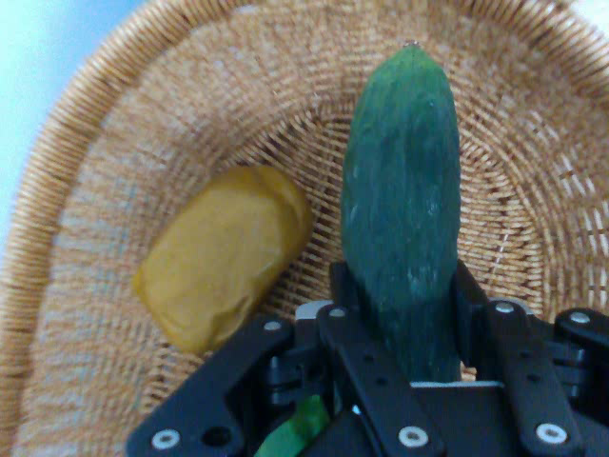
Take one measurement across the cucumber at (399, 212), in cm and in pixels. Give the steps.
Real size ≈ 3.5 cm
Edges: (342, 212), (460, 212)
Size in the image = 460 − 342 = 118 px
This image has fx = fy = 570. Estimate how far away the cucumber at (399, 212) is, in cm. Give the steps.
Distance = focal length × real size ÷ size in the image = 570 × 3.5 ÷ 118 = 16.9 cm
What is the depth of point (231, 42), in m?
0.250
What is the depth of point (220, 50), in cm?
25.2
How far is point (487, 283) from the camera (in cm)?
25.8
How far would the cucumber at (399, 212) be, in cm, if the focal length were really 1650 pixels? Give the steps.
Distance = focal length × real size ÷ size in the image = 1650 × 3.5 ÷ 118 = 48.9 cm
